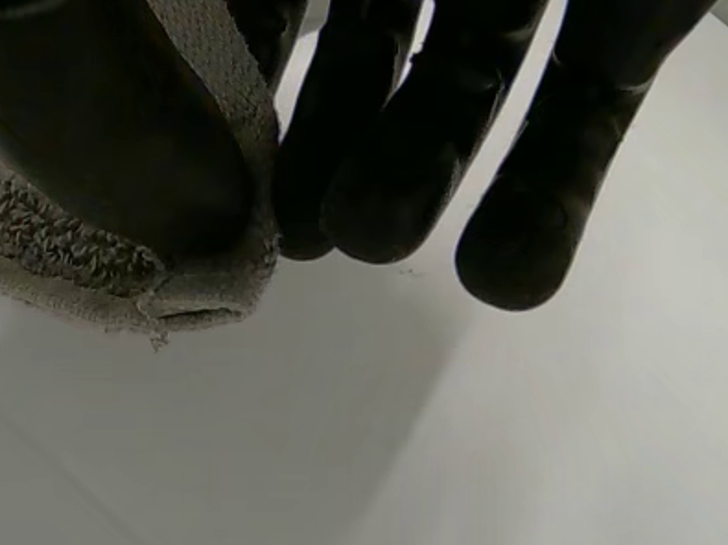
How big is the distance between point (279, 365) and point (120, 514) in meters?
0.05

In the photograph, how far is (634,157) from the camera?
0.32 metres

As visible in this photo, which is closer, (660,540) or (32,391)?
(32,391)

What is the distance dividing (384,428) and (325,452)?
0.02m

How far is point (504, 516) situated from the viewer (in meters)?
0.17

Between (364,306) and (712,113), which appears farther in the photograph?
(712,113)

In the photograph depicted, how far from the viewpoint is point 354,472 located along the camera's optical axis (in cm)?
16.2

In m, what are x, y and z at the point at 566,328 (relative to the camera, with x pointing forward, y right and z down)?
(0.229, 0.061, 0.017)

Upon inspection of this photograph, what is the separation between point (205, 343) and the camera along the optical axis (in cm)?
16.1

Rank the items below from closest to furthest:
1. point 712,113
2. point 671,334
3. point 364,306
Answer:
point 364,306 < point 671,334 < point 712,113

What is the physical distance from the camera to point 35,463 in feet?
0.42

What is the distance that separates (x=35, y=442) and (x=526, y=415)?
0.13 m

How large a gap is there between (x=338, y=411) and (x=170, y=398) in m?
0.04

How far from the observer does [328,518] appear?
15.2 cm

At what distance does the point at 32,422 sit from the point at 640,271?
0.21m

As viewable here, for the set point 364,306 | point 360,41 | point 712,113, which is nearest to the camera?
point 360,41

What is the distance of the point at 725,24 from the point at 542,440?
1.480 ft

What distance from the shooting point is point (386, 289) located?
201 mm

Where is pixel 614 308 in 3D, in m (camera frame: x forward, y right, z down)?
(0.248, 0.081, 0.012)

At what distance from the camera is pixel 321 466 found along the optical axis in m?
0.16

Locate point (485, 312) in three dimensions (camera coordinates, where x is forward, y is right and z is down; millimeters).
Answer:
(216, 35, 12)

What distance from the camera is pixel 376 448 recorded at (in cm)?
16.8

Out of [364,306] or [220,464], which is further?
[364,306]
